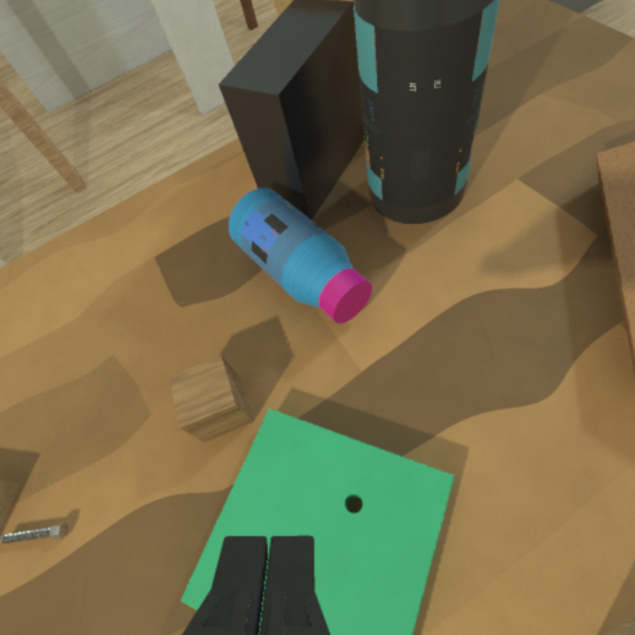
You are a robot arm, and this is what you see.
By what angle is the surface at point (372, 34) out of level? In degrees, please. 90 degrees
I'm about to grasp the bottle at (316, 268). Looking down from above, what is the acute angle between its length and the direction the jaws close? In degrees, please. 51 degrees
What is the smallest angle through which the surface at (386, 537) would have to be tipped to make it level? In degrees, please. 0 degrees
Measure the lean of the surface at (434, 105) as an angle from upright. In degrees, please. 0 degrees
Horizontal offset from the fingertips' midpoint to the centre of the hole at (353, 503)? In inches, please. 0.9 inches
